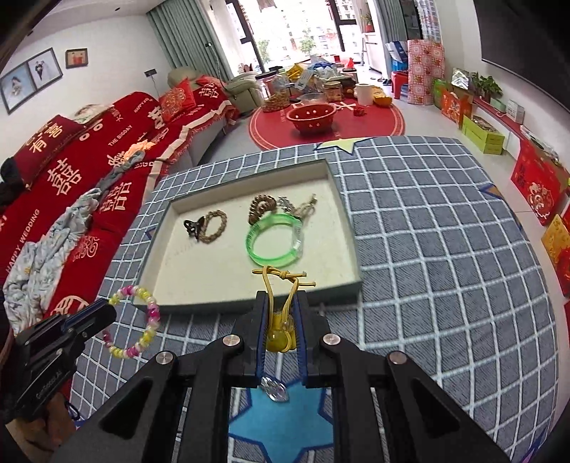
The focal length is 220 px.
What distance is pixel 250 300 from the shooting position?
205 millimetres

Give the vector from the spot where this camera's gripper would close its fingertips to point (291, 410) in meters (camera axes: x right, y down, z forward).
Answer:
(0.011, 0.116, 0.029)

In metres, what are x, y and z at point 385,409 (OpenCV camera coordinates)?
(0.036, 0.056, 0.051)

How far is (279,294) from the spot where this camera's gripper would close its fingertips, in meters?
0.107

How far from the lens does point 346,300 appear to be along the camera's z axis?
0.212 meters

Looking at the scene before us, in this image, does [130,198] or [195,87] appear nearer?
[130,198]

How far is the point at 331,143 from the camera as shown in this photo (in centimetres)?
40.5

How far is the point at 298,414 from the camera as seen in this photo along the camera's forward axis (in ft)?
0.505

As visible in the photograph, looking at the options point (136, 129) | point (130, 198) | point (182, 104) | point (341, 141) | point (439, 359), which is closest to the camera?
point (439, 359)

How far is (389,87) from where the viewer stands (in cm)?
213.9

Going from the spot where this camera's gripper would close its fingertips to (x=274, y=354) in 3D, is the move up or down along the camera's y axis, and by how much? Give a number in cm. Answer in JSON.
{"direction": "down", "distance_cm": 7.3}

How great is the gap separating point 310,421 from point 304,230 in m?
0.221

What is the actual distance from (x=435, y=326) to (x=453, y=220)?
151mm

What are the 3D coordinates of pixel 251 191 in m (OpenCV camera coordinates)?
(-0.046, -0.087, 0.355)

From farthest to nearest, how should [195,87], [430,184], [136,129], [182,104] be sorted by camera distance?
1. [195,87]
2. [182,104]
3. [136,129]
4. [430,184]

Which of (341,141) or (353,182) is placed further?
(341,141)

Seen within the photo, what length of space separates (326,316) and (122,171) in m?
1.382

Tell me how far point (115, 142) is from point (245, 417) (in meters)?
1.937

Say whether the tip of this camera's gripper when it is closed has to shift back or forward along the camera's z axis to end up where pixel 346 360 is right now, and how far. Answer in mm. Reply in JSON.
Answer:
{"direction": "back", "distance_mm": 65}

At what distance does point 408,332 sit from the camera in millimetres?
171

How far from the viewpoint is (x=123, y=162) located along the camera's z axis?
114.1 cm

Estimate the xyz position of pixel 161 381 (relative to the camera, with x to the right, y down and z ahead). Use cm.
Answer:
(-3.8, 4.4, 5.2)

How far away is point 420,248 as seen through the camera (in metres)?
0.218

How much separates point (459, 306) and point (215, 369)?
0.774ft

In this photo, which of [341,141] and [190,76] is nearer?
[341,141]

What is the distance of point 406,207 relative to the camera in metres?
0.261

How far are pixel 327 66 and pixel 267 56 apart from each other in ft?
11.838
